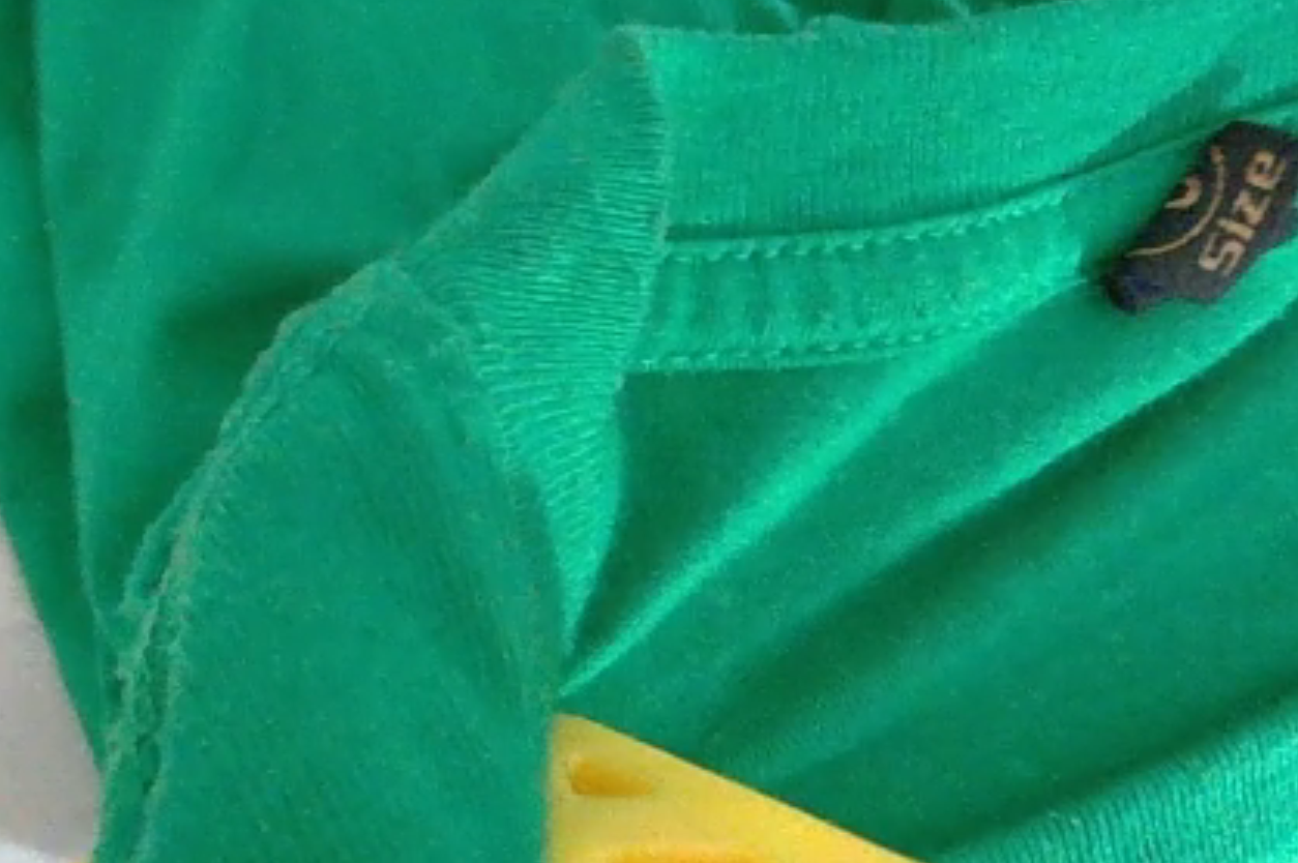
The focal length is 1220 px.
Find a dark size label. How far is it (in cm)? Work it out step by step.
Position in the image: (1215, 218)
Endpoints: (1150, 309), (1292, 136)
Apparent span = √((1292 − 1150)² + (309 − 136)²) = 224 px
True span ≈ 1.9 cm
Depth = focal length × true span ÷ apparent span = 1220 × 1.9 ÷ 224 = 10.3 cm
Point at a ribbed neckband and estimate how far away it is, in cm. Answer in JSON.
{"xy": [367, 606], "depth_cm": 6.2}
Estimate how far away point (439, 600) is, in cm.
6.3
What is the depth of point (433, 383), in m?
0.071
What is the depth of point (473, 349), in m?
0.074
